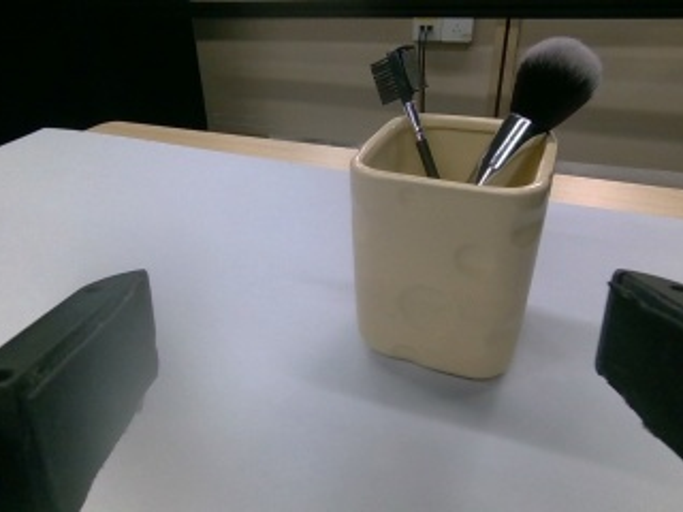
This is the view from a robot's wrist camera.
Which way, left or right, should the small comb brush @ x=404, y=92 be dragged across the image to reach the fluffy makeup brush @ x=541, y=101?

right

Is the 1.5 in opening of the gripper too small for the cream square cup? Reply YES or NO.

YES

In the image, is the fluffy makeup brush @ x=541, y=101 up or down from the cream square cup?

up

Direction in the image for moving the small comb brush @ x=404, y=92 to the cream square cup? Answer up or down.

down

